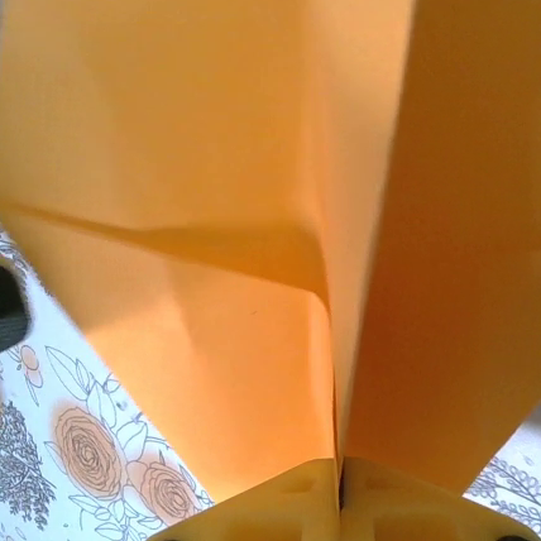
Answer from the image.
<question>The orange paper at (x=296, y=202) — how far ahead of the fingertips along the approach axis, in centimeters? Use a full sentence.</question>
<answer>Measured along the approach axis, the fingertips are short of the orange paper by 4.9 cm.</answer>
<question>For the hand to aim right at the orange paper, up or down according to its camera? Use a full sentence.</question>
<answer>In the gripper's camera frame, the direction toward the orange paper is up.</answer>
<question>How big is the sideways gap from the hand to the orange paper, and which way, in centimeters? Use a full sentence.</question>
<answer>The TCP must translate sideways to align with the orange paper, by 1.0 cm to the left.</answer>
